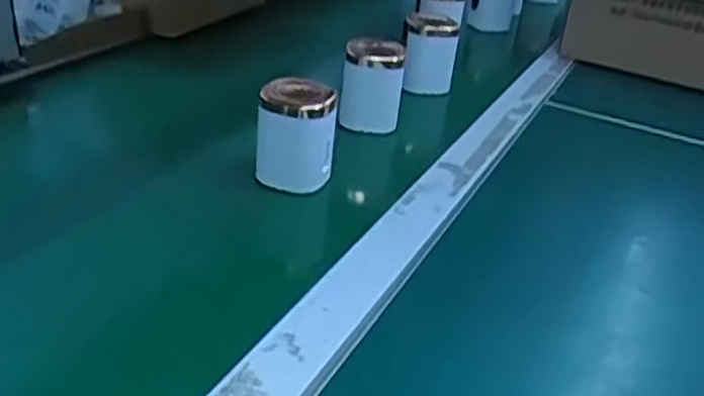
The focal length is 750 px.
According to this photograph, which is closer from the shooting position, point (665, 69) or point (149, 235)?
point (149, 235)

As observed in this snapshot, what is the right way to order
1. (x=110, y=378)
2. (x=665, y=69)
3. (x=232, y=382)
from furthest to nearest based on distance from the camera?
(x=665, y=69)
(x=110, y=378)
(x=232, y=382)

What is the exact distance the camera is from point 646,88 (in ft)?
3.11

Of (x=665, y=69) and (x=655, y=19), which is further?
(x=665, y=69)

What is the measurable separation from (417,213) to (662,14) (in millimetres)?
531

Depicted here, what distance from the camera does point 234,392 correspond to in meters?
0.38

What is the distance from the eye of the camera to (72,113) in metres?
0.79

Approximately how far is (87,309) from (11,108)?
0.21 meters

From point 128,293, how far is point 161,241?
0.07m

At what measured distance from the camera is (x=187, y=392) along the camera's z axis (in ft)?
2.55

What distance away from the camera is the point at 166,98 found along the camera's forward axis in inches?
34.75

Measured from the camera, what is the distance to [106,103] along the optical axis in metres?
0.82

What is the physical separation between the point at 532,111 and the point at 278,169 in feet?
1.11

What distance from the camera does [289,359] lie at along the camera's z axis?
15.94 inches

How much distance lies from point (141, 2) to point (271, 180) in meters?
0.36

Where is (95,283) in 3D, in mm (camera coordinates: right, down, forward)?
(-260, 87, 764)

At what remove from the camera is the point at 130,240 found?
742 millimetres

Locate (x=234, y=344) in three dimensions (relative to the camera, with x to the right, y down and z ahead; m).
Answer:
(-0.118, 0.147, 0.751)

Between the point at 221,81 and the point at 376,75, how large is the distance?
0.916 ft

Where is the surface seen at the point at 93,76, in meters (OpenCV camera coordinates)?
(-0.275, -0.130, 0.801)

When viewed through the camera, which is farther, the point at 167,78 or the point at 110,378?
the point at 167,78

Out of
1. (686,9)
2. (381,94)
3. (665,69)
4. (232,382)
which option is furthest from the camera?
(665,69)

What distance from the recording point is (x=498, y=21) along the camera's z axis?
3.654 ft
